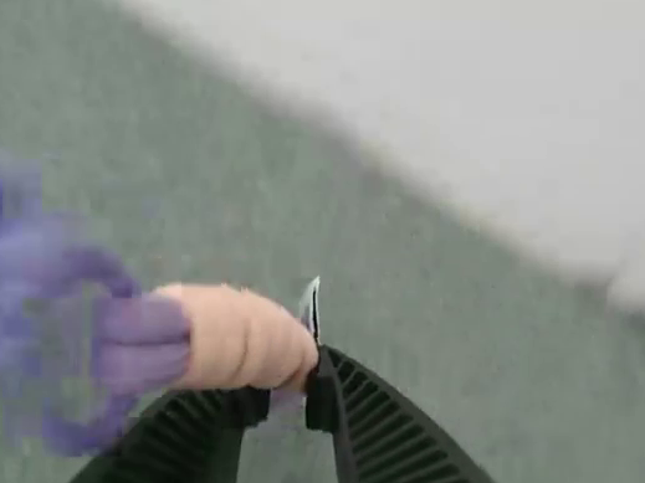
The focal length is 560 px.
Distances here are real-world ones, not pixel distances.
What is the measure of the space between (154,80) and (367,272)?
19.2cm

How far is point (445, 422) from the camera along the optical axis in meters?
0.372

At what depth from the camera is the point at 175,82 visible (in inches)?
15.04

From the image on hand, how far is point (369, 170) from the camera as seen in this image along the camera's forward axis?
46.1 centimetres

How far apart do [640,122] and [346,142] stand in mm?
211

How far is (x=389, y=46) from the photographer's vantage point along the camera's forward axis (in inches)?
15.01

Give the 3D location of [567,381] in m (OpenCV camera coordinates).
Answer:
(0.213, 0.122, 0.480)

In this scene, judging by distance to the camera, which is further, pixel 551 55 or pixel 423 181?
pixel 423 181

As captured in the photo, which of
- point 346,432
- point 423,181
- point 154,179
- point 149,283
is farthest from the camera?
point 423,181

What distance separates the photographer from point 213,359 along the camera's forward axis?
0.088 m

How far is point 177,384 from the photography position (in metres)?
0.085

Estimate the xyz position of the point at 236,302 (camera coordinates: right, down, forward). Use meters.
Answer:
(-0.015, 0.010, 0.096)

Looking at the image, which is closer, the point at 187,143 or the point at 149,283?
the point at 149,283

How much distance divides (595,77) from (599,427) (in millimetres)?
294

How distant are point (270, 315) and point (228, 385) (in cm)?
1.4

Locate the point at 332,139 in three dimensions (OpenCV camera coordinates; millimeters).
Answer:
(8, -81, 447)

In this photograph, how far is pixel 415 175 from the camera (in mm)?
460

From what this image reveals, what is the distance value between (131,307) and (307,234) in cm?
30.4

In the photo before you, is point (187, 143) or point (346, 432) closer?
point (346, 432)

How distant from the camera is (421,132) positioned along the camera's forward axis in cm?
42.7

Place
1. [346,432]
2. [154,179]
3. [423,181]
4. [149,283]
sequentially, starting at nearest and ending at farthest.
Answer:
[346,432] → [149,283] → [154,179] → [423,181]

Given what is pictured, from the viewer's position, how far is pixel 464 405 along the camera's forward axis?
1.285 ft

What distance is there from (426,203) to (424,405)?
0.181 metres
